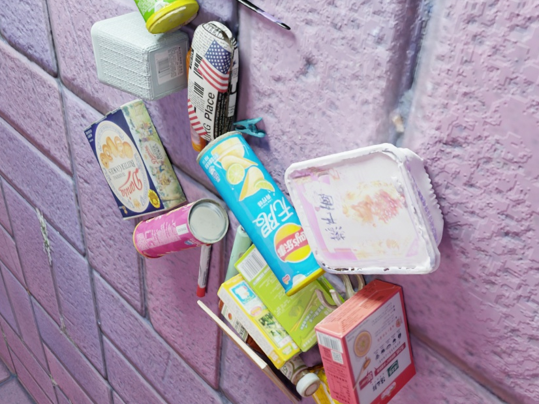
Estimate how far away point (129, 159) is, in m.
1.002
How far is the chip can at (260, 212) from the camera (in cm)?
75.4
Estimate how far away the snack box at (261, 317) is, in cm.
84.8
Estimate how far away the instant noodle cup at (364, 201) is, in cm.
64.0
